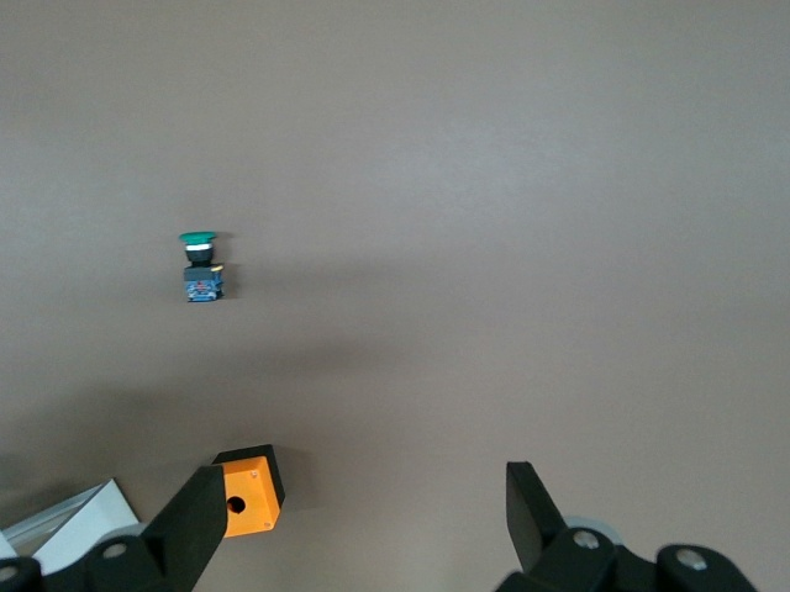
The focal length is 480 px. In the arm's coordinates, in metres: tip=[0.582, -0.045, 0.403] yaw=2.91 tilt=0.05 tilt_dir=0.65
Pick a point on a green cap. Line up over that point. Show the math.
Green cap: at (204, 237)
Going straight down, the gripper lands at: (396, 295)
Gap right in the image ≈ -0.214 m
Gap up in the image ≈ 0.072 m
Image right, in the arm's axes = (cos(yaw), sin(yaw)) = (cos(2.91), sin(2.91)) = (-0.973, 0.230)
Image up, in the arm's axes = (-sin(yaw), cos(yaw)) = (-0.230, -0.973)
Move = gap right * image right + gap up * image up = -0.214 * (-0.973, 0.230) + 0.072 * (-0.230, -0.973) = (0.192, -0.119) m
Goal = tip + move = (0.582, -0.045) + (0.192, -0.119) = (0.774, -0.164) m
Length of the move = sqrt(0.192^2 + (-0.119)^2) = 0.226 m
Already lined up (within 0.02 m)? 0.226 >= 0.02, so no
